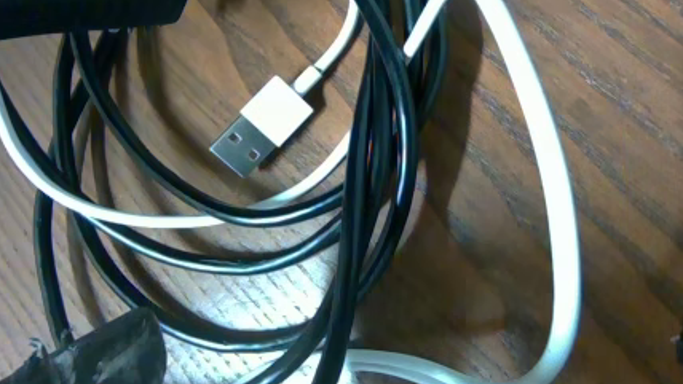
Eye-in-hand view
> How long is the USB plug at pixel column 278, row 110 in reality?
27 millimetres
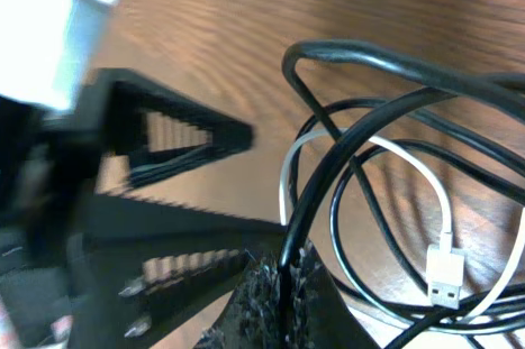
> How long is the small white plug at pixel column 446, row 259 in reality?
27 millimetres
